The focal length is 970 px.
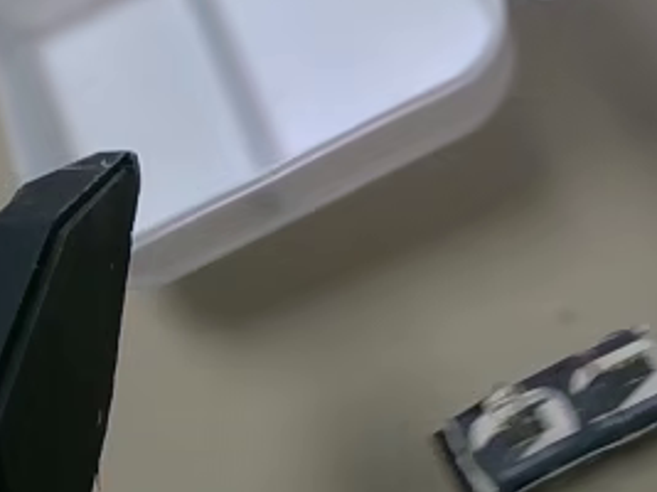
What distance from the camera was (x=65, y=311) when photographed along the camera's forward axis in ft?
0.315

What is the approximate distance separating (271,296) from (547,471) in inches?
2.42

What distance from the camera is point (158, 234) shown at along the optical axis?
19.0cm

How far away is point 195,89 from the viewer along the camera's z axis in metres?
0.206

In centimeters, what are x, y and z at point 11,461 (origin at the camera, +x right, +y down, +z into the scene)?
(-2.6, 1.7, 8.1)

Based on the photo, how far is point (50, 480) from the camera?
0.091 meters

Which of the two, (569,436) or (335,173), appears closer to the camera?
(569,436)

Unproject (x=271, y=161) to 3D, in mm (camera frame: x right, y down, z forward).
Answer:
(-12, -17, 197)

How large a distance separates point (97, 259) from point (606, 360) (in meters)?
0.096

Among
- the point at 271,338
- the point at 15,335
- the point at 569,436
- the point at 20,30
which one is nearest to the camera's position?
the point at 15,335

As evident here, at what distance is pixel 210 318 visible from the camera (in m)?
0.193

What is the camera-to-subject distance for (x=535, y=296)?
18.4 cm

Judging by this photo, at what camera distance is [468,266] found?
18.8 cm

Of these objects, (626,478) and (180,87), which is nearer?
(626,478)

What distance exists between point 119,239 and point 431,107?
0.091 metres

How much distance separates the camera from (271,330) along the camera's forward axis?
0.622 feet

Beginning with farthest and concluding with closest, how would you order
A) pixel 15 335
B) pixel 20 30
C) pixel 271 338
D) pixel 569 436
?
pixel 20 30 → pixel 271 338 → pixel 569 436 → pixel 15 335

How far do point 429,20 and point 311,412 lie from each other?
0.083m

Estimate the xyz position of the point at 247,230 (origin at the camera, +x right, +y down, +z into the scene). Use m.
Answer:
(-0.016, -0.003, 0.195)

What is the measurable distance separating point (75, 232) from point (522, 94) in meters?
0.123

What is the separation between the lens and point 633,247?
0.604 ft

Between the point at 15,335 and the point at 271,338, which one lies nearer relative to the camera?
the point at 15,335
